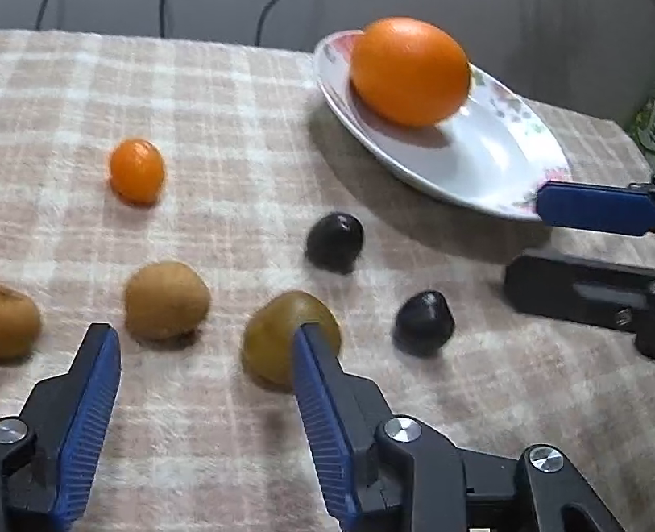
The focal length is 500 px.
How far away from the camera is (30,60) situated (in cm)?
23.1

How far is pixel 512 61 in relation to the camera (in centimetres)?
62.6

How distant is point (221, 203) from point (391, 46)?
5.28 inches

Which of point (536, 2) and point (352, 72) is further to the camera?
point (536, 2)

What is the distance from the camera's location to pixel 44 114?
0.688 ft

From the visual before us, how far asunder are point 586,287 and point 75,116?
0.767 feet

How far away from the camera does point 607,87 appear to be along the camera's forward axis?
72.3cm

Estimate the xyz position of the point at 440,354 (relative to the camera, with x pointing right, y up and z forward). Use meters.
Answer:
(0.050, -0.038, 0.208)

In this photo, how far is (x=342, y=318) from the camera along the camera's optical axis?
20.3 cm

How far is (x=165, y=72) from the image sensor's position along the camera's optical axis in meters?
0.268

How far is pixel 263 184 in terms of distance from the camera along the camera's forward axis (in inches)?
9.26

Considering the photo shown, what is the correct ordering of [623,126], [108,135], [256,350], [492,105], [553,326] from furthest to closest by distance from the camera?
[623,126]
[492,105]
[553,326]
[108,135]
[256,350]

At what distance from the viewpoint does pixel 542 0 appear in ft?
1.818

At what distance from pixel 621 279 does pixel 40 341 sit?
0.593ft

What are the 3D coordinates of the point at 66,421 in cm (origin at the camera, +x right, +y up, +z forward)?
(-4.5, -2.9, 7.7)

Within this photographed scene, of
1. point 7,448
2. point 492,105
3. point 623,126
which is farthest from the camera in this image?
point 623,126

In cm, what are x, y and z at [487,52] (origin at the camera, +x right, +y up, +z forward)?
(23.0, 27.4, 60.3)

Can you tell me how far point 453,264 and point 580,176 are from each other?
0.687 feet

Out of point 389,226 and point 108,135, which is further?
point 389,226

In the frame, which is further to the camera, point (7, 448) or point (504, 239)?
point (504, 239)

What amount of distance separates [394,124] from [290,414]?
0.658 feet

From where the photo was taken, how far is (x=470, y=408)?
0.193 metres
